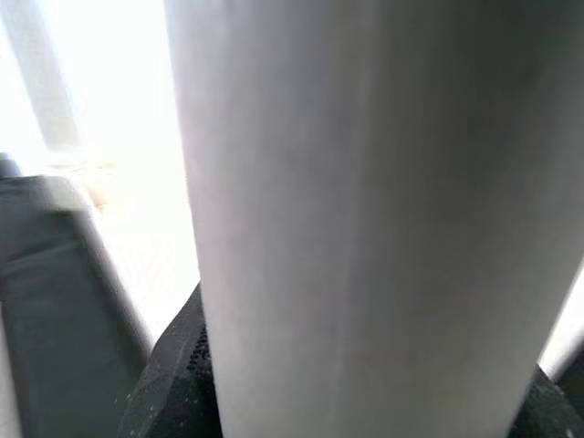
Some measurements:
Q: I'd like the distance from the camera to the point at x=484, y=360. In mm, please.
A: 56
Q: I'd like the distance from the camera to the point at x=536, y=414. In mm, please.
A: 63
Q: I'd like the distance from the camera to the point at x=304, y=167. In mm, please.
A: 45
